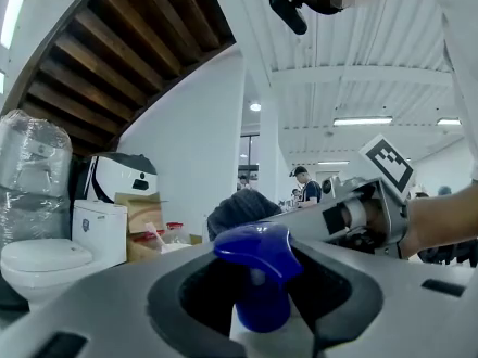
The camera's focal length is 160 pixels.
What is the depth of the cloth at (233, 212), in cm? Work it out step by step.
Physical span ~ 5.6 cm
Edge pixels: (208, 222), (266, 199)
Apparent span = sqrt((266 - 208)**2 + (222 - 199)**2) = 62 px
Depth = focal length * physical span / apparent span = 160 * 5.6 / 62 = 14.5 cm
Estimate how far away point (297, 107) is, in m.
3.147
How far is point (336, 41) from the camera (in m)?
1.645
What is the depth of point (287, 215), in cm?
12.5
